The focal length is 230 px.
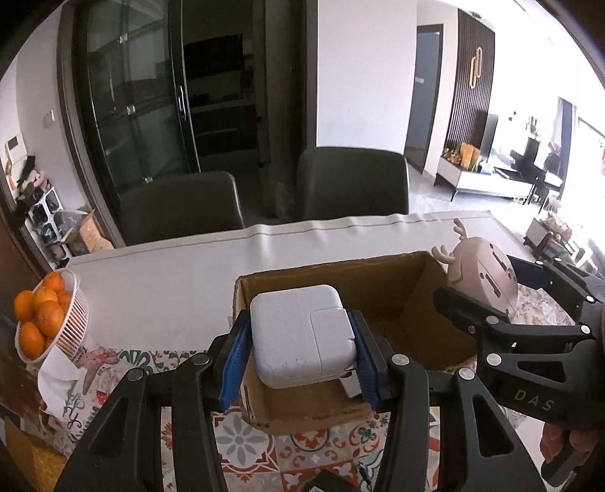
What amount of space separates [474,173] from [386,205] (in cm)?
215.8

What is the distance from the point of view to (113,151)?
1035 millimetres

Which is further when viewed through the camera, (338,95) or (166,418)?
(338,95)

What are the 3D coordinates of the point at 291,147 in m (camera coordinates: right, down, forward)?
(-0.057, -0.720, 1.407)

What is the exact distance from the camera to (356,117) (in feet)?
3.730

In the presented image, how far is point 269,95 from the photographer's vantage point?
115.8cm

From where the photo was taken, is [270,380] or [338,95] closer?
[270,380]

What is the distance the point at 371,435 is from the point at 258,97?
62.67 inches

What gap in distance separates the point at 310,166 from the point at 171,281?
1.638 feet

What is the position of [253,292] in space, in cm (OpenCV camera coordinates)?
(-5.0, 3.8, 24.6)

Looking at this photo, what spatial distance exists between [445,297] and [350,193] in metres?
0.634

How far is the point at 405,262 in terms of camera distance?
10.33 inches

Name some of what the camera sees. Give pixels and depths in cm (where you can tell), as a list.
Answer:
- patterned tablecloth (242,439): 22.9 cm
- open brown cardboard box (408,273): 27.8 cm
- white square plastic power adapter (303,335): 9.7 cm
- white openwork basket (72,329)

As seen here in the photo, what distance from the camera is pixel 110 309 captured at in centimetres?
36.4

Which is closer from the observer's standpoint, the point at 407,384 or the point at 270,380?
the point at 407,384

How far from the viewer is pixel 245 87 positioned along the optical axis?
2.268 m

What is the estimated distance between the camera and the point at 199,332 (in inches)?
13.66

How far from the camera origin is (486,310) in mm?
89
